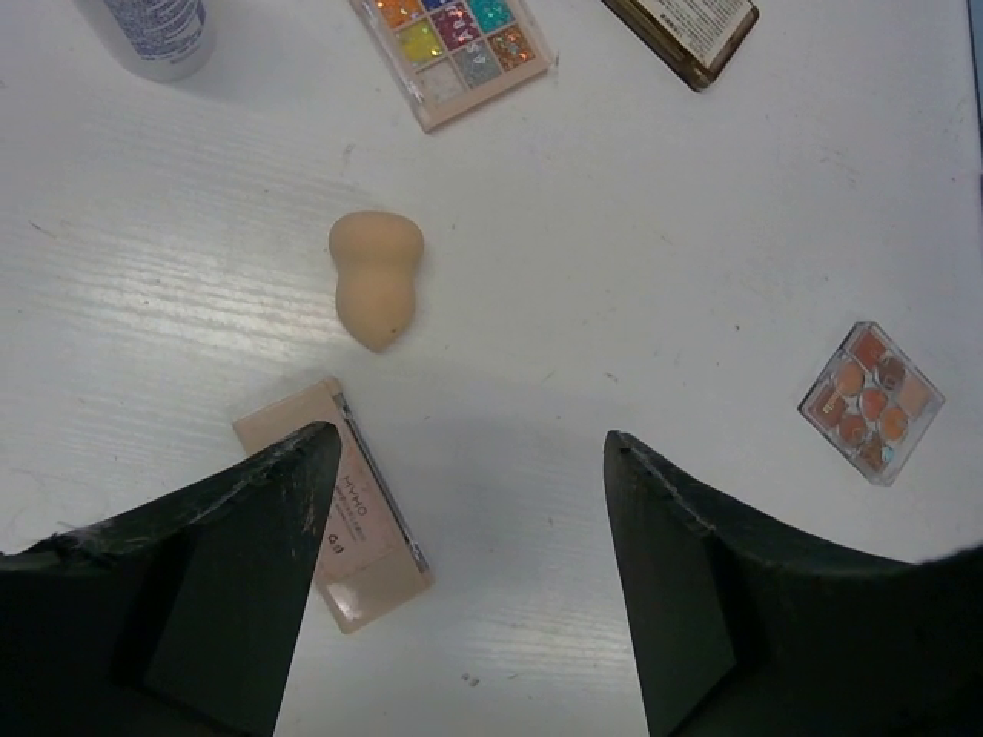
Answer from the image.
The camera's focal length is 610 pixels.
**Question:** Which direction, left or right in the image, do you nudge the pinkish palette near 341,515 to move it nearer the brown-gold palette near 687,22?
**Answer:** right

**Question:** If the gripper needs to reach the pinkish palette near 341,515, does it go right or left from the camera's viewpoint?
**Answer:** left

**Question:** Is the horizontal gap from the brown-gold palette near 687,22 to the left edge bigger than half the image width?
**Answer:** yes

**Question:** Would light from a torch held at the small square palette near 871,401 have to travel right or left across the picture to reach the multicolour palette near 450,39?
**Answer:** left

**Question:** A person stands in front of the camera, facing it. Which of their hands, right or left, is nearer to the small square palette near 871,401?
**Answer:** left

